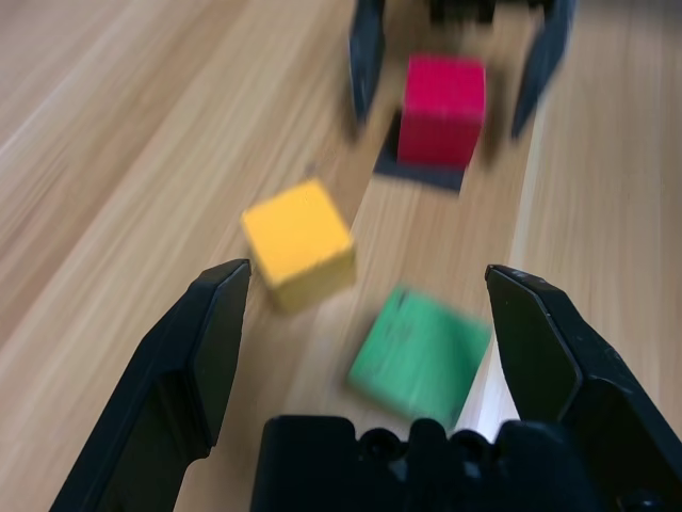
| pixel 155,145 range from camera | 263 millimeters |
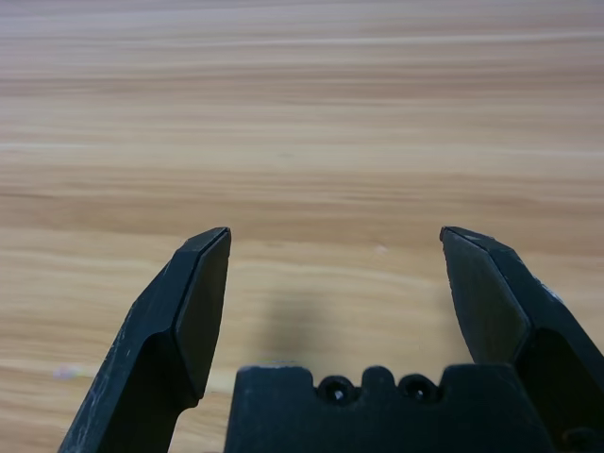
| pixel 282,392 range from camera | 60 millimeters |
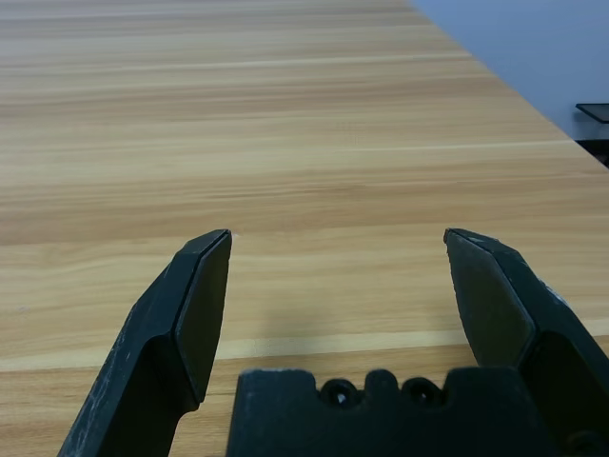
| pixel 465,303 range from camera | 109 millimeters |
